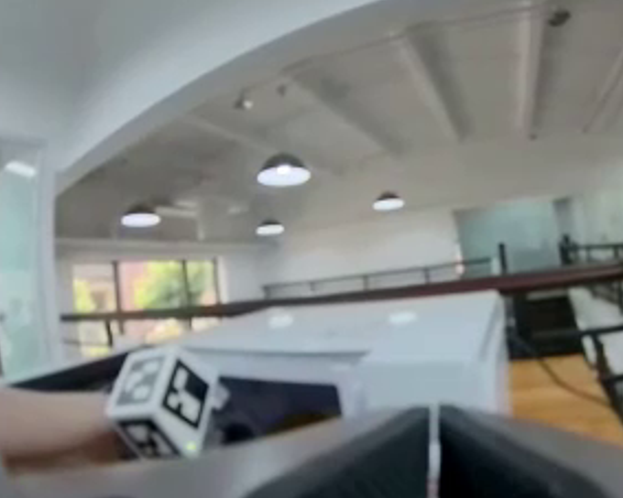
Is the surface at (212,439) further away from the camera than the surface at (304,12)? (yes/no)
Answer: no
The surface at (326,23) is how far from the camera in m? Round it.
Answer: Depth: 1.3m.
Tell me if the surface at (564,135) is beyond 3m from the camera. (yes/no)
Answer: yes
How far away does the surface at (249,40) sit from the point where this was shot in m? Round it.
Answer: Around 1.6m.
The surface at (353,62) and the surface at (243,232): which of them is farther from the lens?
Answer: The surface at (243,232), it's more distant.
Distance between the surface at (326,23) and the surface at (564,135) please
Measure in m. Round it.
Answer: Approximately 5.2m.
